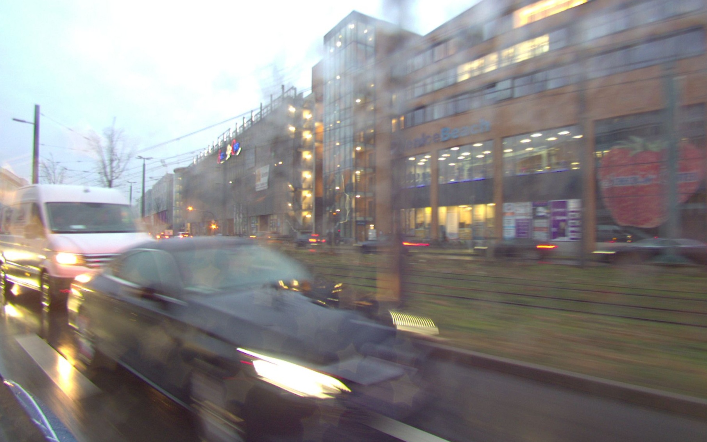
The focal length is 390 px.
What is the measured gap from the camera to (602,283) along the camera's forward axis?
12410 millimetres

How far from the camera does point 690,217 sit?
2759 centimetres

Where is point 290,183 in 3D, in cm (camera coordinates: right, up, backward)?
(-994, 578, -6192)

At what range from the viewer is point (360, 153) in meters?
54.3

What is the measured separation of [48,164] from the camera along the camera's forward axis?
24.2 m

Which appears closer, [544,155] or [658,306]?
[658,306]

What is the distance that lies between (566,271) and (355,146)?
37824 mm

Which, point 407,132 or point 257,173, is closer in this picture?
point 407,132

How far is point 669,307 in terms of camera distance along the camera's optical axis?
8.13 metres

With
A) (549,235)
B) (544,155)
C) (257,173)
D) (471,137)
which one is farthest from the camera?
(257,173)

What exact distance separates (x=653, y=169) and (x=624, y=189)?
2.25 metres

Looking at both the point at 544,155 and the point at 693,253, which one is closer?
the point at 693,253

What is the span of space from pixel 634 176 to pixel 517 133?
989cm

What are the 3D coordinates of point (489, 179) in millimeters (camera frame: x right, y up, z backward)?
(6396, 1884, -18339)

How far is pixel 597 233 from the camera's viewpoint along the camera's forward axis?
31602 millimetres

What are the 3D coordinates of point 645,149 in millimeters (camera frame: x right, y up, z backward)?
(21848, 5178, -29284)

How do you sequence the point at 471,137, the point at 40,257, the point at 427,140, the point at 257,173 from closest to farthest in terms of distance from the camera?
the point at 40,257 → the point at 471,137 → the point at 427,140 → the point at 257,173

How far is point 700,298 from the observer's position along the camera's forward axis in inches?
365

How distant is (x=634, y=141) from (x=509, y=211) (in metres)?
10.8

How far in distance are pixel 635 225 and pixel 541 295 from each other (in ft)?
84.6

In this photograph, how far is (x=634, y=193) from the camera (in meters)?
29.8

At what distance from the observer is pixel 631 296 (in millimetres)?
9701

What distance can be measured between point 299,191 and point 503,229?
32723mm
